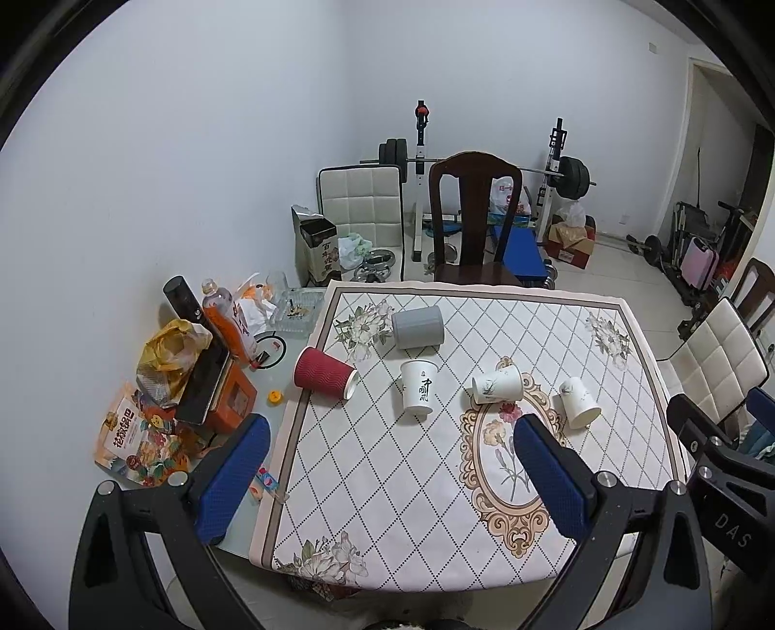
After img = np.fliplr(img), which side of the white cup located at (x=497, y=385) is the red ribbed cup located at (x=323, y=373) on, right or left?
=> right
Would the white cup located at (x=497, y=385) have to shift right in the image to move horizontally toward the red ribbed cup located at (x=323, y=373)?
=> no
